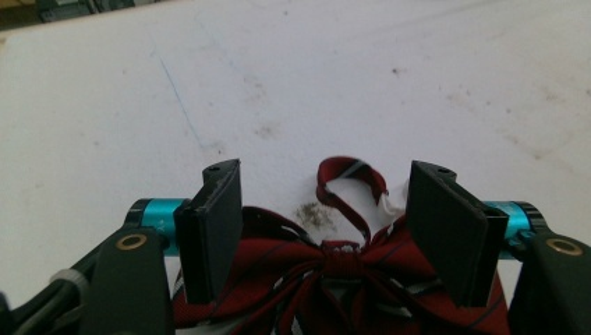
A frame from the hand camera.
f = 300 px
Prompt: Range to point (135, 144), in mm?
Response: 200 mm

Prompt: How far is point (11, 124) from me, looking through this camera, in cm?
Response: 21.5 cm

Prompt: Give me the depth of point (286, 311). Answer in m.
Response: 0.101 m

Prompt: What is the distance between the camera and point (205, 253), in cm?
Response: 7.1 cm

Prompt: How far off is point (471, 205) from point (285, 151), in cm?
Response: 13.3 cm

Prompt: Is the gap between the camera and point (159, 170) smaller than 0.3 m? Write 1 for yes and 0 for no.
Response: 1

